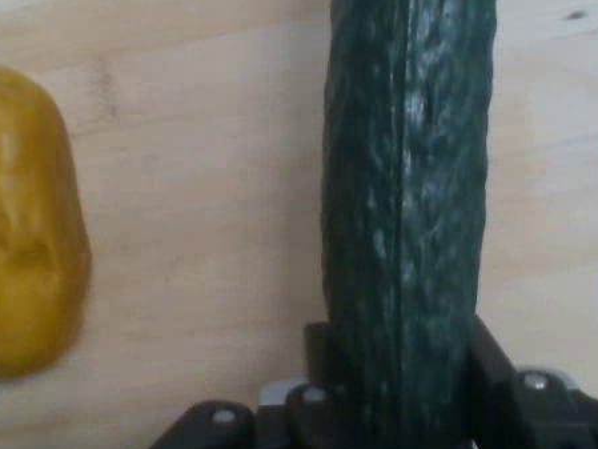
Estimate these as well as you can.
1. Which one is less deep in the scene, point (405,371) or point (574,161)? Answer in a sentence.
Looking at point (405,371) and point (574,161), the camera sits closer to point (405,371).
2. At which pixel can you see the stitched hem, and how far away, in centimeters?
I'd need a view that shows the stitched hem, and this one doesn't.
